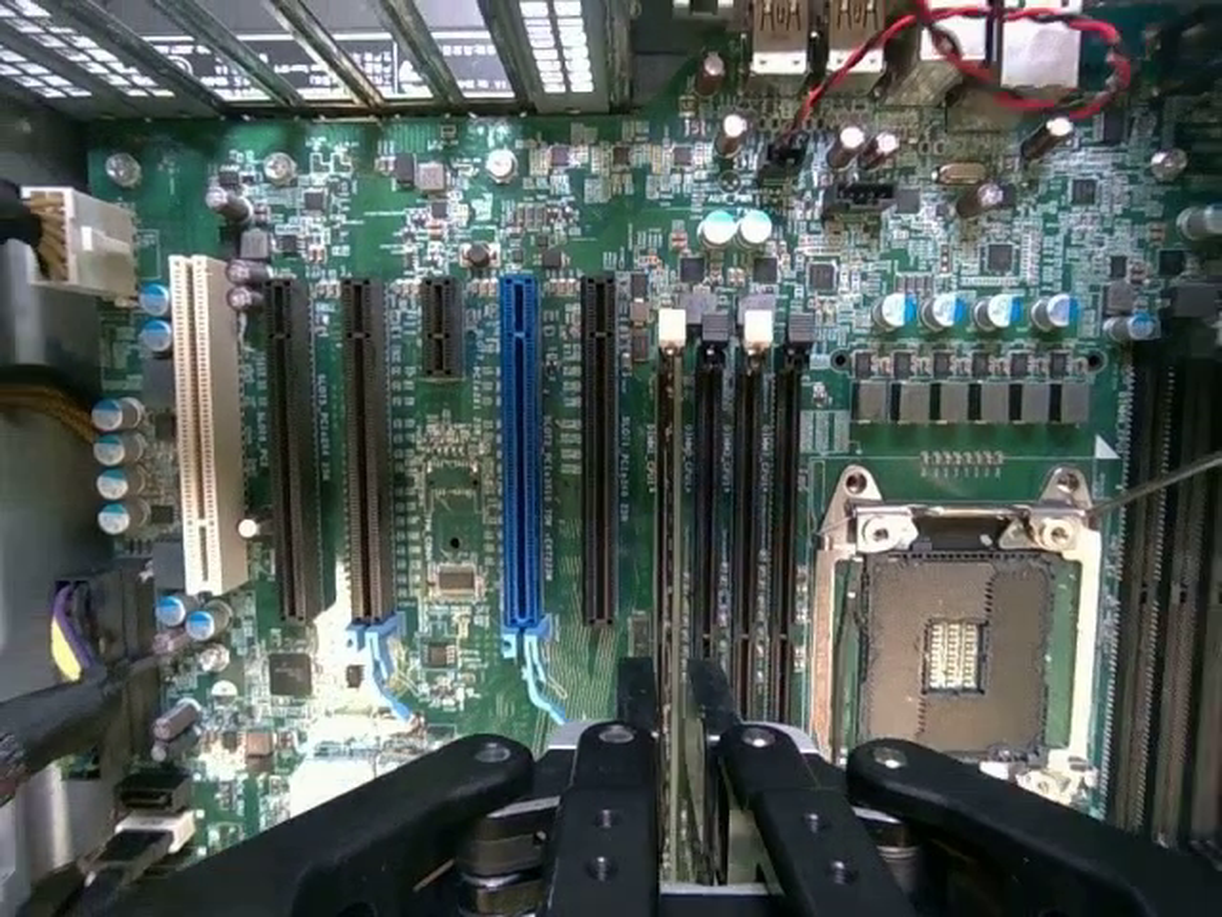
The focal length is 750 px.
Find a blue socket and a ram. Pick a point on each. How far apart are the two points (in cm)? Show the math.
Blue socket: pixel (518, 459), depth ≈ 19.6 cm
Ram: pixel (669, 516), depth ≈ 19.9 cm
Offset in the image plane ≈ 4.2 cm
Depth offset = 19.9 - 19.6 = 0.3 cm
Total distance = √(offset in the image plane² + depth offset²) = √(4.2² + 0.3²) = 4.2 cm
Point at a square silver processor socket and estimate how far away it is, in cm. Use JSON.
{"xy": [955, 640], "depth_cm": 20.1}
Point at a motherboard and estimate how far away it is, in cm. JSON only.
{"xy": [459, 230], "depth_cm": 19.4}
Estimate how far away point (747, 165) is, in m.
0.191
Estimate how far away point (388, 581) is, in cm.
20.0
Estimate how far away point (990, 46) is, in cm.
16.2
